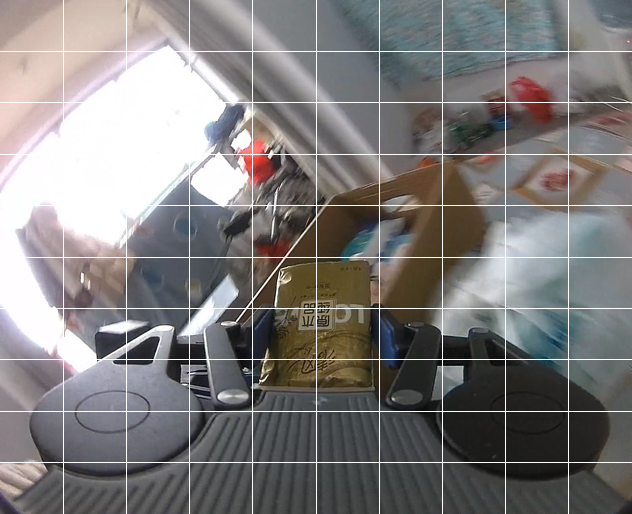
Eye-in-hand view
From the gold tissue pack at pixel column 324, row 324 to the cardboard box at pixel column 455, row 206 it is 0.3 meters.
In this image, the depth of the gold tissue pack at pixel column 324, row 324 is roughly 0.1 meters.
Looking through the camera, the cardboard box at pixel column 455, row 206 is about 0.3 meters away.
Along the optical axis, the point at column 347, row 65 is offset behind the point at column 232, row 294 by 0.3 meters.
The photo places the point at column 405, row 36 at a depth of 1.4 meters.
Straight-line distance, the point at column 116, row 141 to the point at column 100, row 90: 0.7 meters.
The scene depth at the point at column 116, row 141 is 2.3 meters.
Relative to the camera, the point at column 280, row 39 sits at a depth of 1.4 meters.
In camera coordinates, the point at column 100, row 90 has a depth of 2.1 meters.
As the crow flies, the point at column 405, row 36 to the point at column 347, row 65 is 0.4 meters.
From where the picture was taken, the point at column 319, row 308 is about 0.1 meters away.
